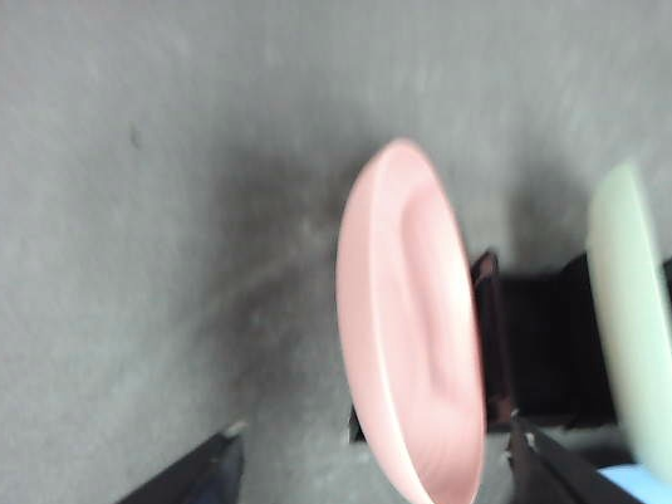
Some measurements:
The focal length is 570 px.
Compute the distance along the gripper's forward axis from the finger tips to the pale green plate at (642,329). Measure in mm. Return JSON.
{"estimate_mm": 139}

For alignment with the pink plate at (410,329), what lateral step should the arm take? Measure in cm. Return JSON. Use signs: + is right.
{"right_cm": 1.9}

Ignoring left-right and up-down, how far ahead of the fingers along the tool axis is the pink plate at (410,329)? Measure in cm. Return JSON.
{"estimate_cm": 23.1}

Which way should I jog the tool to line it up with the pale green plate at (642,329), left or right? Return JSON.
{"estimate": "right"}

